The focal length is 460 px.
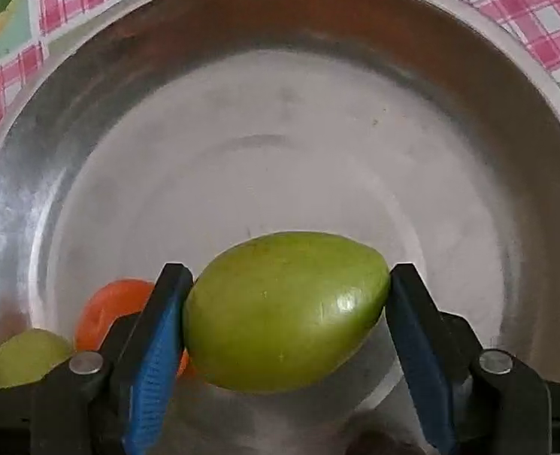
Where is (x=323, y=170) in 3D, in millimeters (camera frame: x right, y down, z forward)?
(16, -21, 167)

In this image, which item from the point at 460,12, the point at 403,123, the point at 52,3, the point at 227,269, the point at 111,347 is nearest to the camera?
the point at 111,347

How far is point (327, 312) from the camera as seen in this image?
4.08 inches

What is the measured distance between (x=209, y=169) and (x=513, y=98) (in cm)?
11.3

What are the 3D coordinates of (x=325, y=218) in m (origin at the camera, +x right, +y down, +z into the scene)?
(0.016, -0.003, 0.164)

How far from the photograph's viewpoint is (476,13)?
0.133 meters

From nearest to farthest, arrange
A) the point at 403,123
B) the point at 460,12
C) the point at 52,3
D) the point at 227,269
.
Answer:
the point at 227,269 < the point at 460,12 < the point at 403,123 < the point at 52,3

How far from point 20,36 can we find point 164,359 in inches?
8.04

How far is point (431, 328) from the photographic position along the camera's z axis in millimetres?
91

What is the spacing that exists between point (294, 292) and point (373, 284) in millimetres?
21

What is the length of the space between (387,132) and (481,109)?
36 millimetres

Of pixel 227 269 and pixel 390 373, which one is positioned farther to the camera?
pixel 390 373

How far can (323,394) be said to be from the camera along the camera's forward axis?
15.3cm

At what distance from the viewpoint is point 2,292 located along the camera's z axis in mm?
160

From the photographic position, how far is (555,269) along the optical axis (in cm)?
13.1

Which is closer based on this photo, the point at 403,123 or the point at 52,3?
the point at 403,123

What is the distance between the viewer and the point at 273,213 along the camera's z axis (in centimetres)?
16.7

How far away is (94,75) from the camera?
166mm

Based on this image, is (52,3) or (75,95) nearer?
(75,95)

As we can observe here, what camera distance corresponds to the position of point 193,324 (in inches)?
4.20

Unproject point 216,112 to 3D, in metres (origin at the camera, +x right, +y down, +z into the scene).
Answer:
(-0.025, -0.045, 0.176)

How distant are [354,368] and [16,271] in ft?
0.444

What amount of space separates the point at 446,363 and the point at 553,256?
7.9 centimetres
